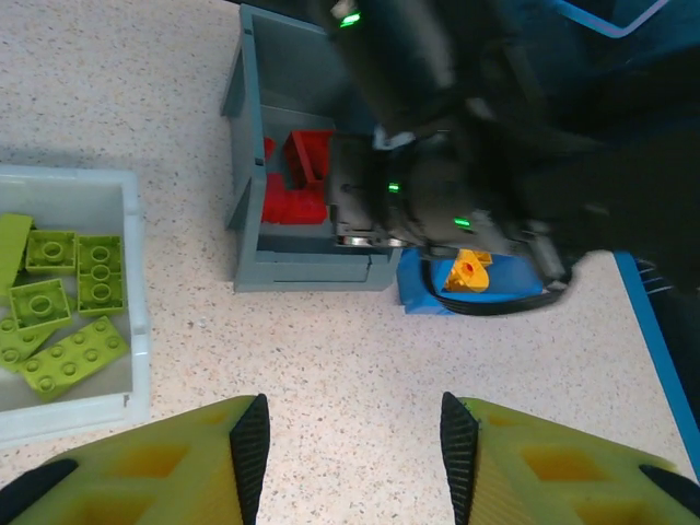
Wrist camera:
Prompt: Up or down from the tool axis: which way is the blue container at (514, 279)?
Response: Down

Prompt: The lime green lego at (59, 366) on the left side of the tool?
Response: Yes

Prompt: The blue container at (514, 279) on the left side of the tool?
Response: No

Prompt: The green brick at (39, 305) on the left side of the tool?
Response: Yes

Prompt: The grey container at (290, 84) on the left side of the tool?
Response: Yes

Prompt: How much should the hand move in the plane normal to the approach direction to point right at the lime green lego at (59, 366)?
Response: Left: 0.213m, down: 0.132m

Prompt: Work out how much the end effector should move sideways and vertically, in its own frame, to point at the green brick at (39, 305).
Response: Left: 0.229m, down: 0.094m

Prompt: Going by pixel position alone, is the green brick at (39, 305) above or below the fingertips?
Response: Above

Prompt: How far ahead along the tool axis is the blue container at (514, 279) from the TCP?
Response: 0.370m

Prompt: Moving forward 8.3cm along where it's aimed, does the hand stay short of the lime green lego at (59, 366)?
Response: Yes

